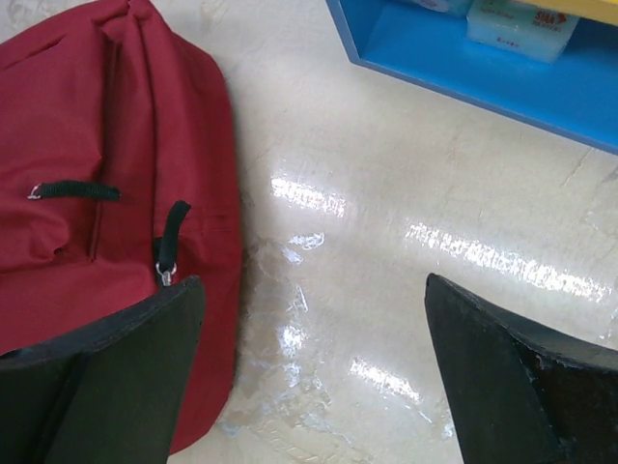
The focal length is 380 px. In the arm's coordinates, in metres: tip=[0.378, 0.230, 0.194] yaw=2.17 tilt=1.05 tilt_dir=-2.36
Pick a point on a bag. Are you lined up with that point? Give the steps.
Bag: at (105, 194)
Going straight down, the gripper lands at: (379, 288)
Error right in the image ≈ -0.160 m
Error up in the image ≈ 0.061 m
Image right, in the arm's axes = (cos(yaw), sin(yaw)) = (cos(2.17), sin(2.17)) = (-0.564, 0.826)
Image up, in the arm's axes = (-sin(yaw), cos(yaw)) = (-0.826, -0.564)
Move = error right × image right + error up × image up = -0.160 × (-0.564, 0.826) + 0.061 × (-0.826, -0.564) = (0.040, -0.167) m
Goal = tip + move = (0.378, 0.230) + (0.040, -0.167) = (0.418, 0.063) m
Length of the move = √(0.040² + (-0.167)²) = 0.172 m
Lined up (within 0.02 m)? 0.172 ≥ 0.02, so no
